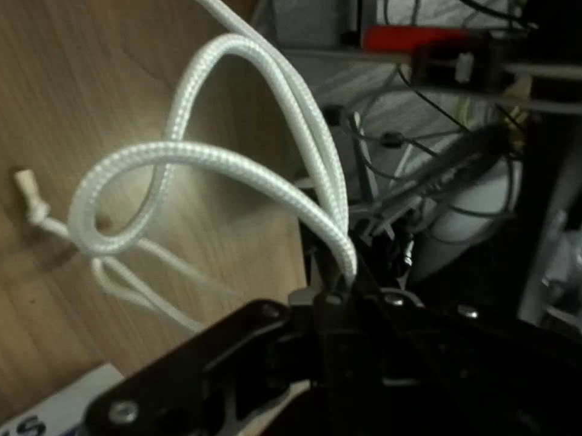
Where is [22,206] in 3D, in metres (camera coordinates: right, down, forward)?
(-0.144, -0.006, 0.229)

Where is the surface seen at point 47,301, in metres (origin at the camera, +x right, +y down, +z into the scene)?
(-0.146, 0.050, 0.256)

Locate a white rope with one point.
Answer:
(207, 155)

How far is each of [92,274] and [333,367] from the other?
0.225 meters

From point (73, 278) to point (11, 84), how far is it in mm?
117

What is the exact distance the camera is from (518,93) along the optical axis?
243mm

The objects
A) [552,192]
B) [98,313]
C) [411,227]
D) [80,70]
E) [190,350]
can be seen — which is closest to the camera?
[190,350]

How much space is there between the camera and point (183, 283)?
329 millimetres

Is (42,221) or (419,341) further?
(42,221)

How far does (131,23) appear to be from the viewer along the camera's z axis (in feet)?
0.788

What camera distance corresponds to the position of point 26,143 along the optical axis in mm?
221

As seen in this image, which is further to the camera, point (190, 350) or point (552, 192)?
point (552, 192)

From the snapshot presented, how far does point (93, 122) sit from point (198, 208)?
98mm

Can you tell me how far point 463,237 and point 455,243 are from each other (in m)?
0.027

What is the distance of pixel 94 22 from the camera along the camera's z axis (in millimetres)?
226

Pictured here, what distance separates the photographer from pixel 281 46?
0.995 feet

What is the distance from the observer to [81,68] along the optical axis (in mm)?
229

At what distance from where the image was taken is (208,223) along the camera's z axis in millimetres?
328
